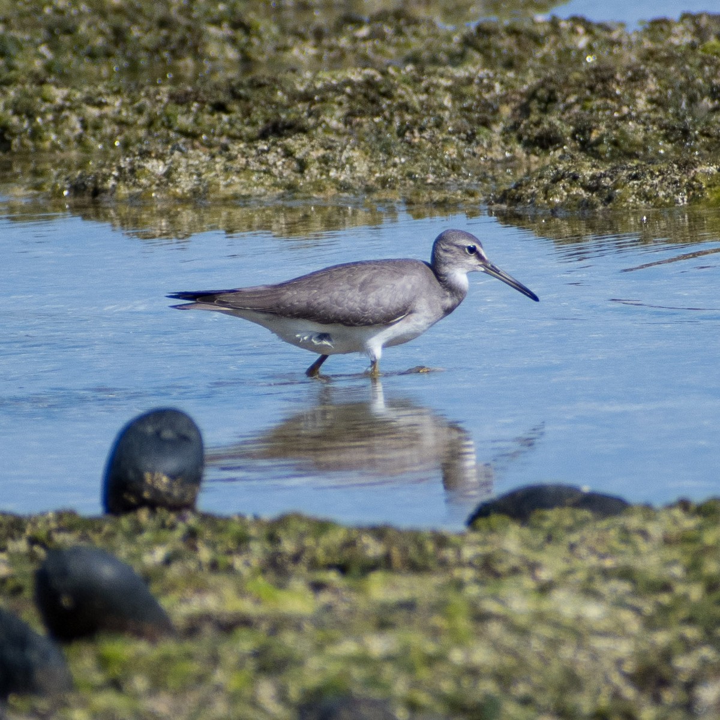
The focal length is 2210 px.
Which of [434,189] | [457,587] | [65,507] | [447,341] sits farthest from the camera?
[434,189]

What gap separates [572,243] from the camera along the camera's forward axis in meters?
18.3

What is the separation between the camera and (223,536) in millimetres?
7078

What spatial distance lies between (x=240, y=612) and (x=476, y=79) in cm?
2300

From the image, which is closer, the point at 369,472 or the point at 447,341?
the point at 369,472

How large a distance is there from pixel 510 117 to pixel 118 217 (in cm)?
606

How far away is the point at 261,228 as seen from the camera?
2084 cm

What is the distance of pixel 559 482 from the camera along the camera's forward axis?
8656mm

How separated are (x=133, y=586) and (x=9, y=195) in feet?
65.2

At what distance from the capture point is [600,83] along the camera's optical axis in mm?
26016

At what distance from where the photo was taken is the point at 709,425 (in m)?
9.79

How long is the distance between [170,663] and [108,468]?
2.83 m

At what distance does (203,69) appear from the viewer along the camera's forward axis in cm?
3697

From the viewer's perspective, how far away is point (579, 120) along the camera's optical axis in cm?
2491

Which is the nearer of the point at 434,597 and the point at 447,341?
the point at 434,597

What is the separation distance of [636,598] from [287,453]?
4.10m

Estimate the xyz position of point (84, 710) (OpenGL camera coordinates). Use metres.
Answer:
(-0.63, -0.80, -5.02)

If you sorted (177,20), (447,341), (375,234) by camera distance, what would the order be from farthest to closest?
(177,20) → (375,234) → (447,341)

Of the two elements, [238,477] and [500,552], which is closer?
[500,552]

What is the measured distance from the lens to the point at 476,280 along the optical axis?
16984 mm

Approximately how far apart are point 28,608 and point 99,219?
53.9 feet

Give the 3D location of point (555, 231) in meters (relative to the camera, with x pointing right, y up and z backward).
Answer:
(1.71, 1.12, -19.34)

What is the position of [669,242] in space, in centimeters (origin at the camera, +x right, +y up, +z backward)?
(248, 94, -1769)
